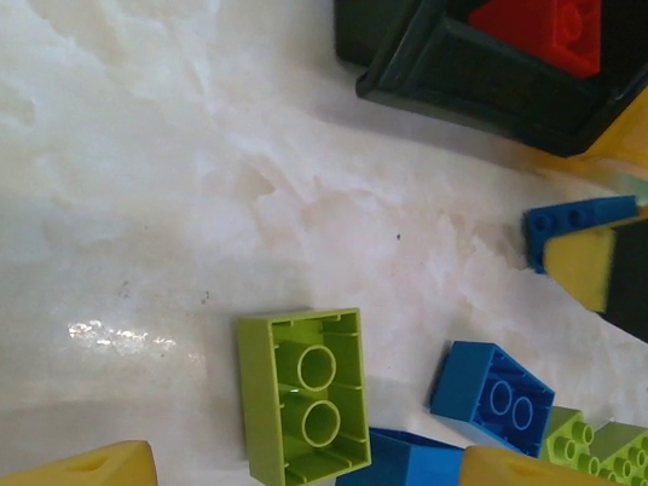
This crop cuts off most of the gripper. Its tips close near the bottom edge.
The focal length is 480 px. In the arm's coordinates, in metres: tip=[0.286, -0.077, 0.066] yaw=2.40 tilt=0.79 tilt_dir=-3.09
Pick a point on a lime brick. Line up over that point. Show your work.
Lime brick: at (302, 357)
Going straight down, the gripper lands at: (199, 422)
Error right in the image ≈ 0.025 m
Error up in the image ≈ 0.019 m
Image right, in the arm's axes = (cos(yaw), sin(yaw)) = (cos(2.40), sin(2.40)) = (-0.737, 0.675)
Image up, in the arm's axes = (-sin(yaw), cos(yaw)) = (-0.675, -0.737)
Move = error right * image right + error up * image up = 0.025 * (-0.737, 0.675) + 0.019 * (-0.675, -0.737) = (-0.031, 0.003) m
New position = tip + move = (0.286, -0.077) + (-0.031, 0.003) = (0.255, -0.074) m
Length of the move = sqrt((-0.031)^2 + 0.003^2) = 0.031 m
Lined up to begin with (within 0.02 m)? 0.031 >= 0.02, so no
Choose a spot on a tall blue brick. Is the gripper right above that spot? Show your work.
Tall blue brick: at (549, 223)
Going straight down, the gripper lands at: (199, 422)
Error right in the image ≈ 0.162 m
Error up in the image ≈ 0.078 m
Image right, in the arm's axes = (cos(yaw), sin(yaw)) = (cos(2.40), sin(2.40)) = (-0.737, 0.675)
Image up, in the arm's axes = (-sin(yaw), cos(yaw)) = (-0.675, -0.737)
Move = error right * image right + error up * image up = 0.162 * (-0.737, 0.675) + 0.078 * (-0.675, -0.737) = (-0.172, 0.052) m
New position = tip + move = (0.286, -0.077) + (-0.172, 0.052) = (0.114, -0.025) m
Length of the move = sqrt((-0.172)^2 + 0.052^2) = 0.180 m
Lined up (within 0.02 m)? 0.180 >= 0.02, so no
